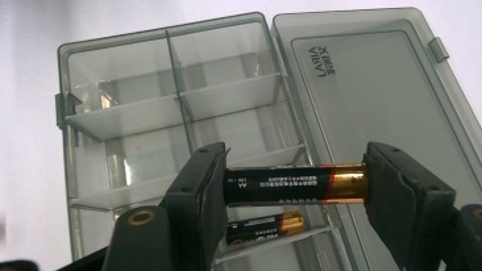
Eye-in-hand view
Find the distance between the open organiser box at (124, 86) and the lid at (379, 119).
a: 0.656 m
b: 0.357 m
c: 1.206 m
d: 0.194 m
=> d
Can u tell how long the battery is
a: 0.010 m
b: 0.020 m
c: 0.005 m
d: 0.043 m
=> d
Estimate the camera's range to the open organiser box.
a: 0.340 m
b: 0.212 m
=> b
